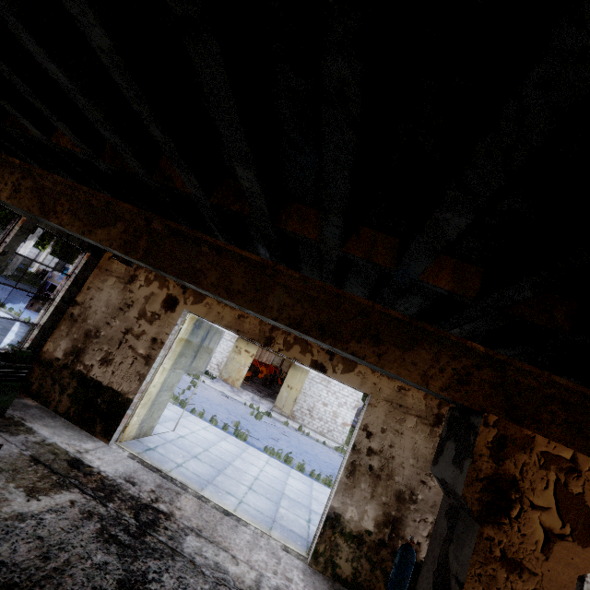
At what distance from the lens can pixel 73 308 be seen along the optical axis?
28.5 feet

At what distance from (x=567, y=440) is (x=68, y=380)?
1018 cm

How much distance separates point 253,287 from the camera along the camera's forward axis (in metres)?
2.41

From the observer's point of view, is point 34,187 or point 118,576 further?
point 118,576

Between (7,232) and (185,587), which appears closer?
(185,587)

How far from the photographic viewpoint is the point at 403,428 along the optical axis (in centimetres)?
709

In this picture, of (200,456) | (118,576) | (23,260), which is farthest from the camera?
(23,260)

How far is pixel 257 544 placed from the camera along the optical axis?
252 inches

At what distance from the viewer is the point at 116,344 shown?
8.27m

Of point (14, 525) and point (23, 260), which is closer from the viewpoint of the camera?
point (14, 525)

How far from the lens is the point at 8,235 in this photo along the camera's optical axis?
6680mm

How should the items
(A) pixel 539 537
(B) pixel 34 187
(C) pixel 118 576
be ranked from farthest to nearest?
1. (C) pixel 118 576
2. (B) pixel 34 187
3. (A) pixel 539 537

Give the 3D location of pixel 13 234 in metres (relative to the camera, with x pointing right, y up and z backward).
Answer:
(-6.37, 1.37, -6.68)

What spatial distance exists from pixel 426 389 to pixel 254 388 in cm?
2975

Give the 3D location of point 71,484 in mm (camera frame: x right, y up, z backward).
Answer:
(-4233, -3587, -5586)

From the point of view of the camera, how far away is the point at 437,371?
213cm

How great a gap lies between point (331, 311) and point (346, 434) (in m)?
25.0

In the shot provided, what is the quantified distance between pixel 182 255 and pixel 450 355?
7.39ft

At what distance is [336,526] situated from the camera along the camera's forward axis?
664 centimetres

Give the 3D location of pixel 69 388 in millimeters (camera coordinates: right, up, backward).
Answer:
(-6124, -2542, -8016)

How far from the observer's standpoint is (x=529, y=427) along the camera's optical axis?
6.61 feet

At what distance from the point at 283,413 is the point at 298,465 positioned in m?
12.6

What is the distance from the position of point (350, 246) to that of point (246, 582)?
6428mm
